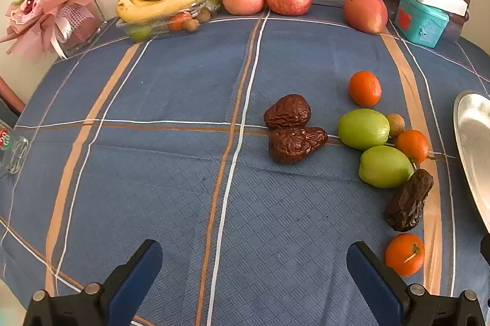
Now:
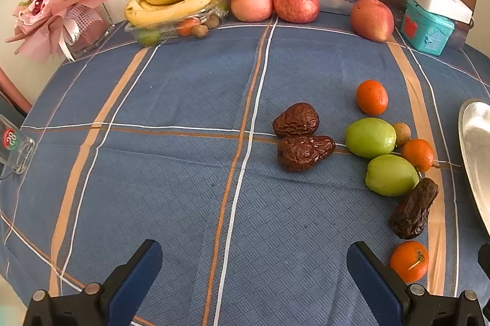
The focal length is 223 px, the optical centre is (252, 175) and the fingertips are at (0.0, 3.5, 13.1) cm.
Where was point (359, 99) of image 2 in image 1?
[352, 91]
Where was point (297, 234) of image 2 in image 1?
[290, 227]
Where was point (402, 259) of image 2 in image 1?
[397, 252]
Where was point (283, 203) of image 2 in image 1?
[275, 196]
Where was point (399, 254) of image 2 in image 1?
[394, 246]
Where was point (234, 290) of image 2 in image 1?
[227, 285]
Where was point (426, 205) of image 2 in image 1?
[421, 197]
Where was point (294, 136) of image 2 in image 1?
[285, 127]
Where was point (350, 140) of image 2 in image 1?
[342, 132]
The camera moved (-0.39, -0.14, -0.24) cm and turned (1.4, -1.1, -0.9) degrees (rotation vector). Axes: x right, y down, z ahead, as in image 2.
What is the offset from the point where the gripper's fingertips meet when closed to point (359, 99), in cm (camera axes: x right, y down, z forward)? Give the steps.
Same point in image 1: (352, 91)
Lens distortion: too large to triangulate
Depth by eye ≈ 20.8 cm
Right of the camera ≈ 11.4 cm
Down from the camera ≈ -8.1 cm
From the fingertips = (right, down, depth) − fingertips = (11.4, -8.1, 20.8) − (0.0, 3.5, 13.1) = (11.4, -11.6, 7.7) cm
Is that point where the fingertips would close? no
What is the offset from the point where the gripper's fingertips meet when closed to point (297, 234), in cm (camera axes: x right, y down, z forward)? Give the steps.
Same point in image 1: (290, 227)
Lens distortion: small
Without the rotation = (290, 227) rotated by (-1.4, 1.1, 0.9) degrees = (294, 234)
Disparity in x = 294 − 297 = -3 px, too small to triangulate
Depth by eye ≈ 17.8 cm
Right of the camera ≈ 3.8 cm
Down from the camera ≈ 4.9 cm
From the fingertips = (right, down, depth) − fingertips = (3.8, 4.9, 17.8) − (0.0, 3.5, 13.1) = (3.8, 1.4, 4.7) cm
Is that point where the fingertips would close? no
